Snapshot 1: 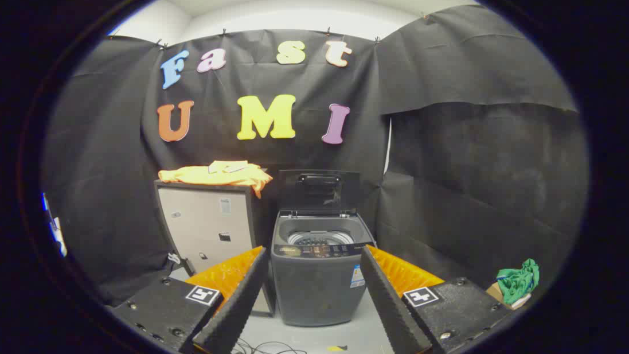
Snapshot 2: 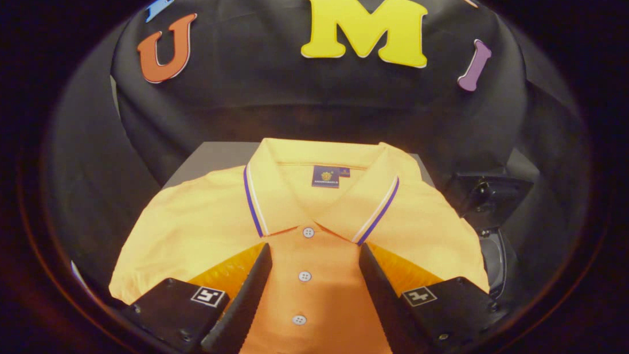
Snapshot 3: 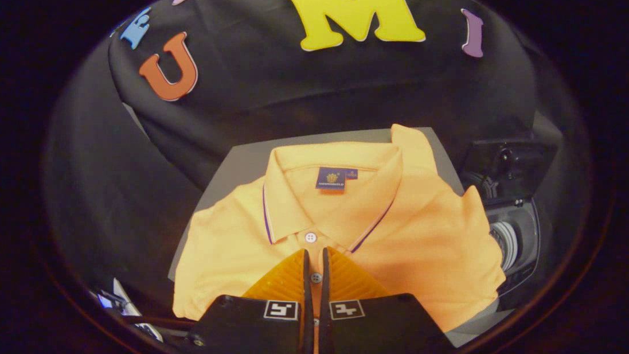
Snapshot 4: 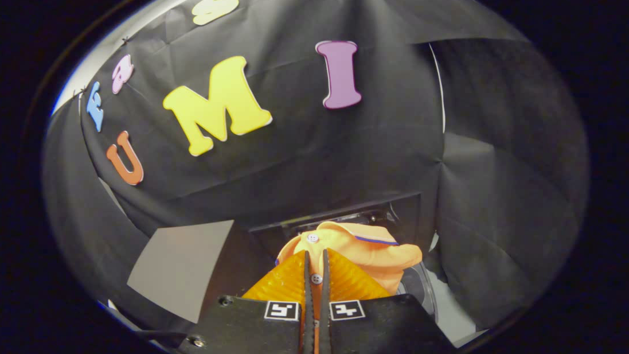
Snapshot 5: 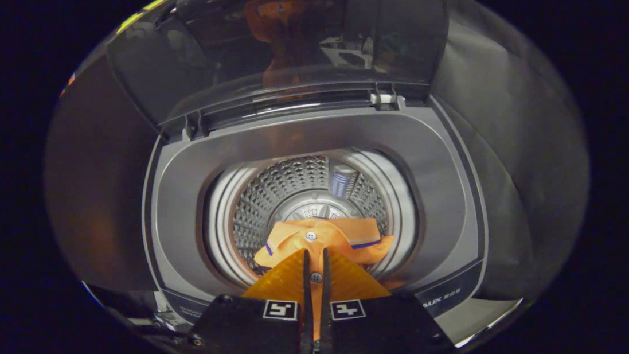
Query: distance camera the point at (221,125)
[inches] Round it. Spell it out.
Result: seven inches
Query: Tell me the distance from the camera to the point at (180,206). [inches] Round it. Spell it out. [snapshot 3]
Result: twenty-nine inches
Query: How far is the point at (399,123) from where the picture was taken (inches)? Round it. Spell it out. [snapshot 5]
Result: seven inches
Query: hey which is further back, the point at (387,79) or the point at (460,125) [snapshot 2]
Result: the point at (460,125)
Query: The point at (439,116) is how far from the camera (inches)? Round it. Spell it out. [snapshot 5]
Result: six inches
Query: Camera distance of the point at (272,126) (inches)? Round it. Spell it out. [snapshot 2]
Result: twenty-four inches
